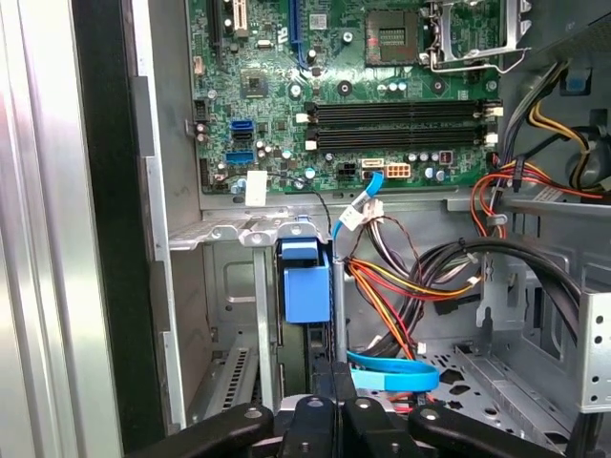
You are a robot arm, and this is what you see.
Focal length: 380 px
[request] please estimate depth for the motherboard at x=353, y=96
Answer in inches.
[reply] Estimated at 11.8 in.
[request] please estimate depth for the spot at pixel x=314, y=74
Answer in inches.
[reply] Estimated at 11.6 in.
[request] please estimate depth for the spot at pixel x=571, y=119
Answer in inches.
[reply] Estimated at 12.5 in.
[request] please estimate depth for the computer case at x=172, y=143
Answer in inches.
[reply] Estimated at 9.9 in.
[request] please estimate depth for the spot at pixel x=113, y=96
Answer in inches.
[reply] Estimated at 5.8 in.
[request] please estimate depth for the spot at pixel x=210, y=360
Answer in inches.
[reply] Estimated at 12.2 in.
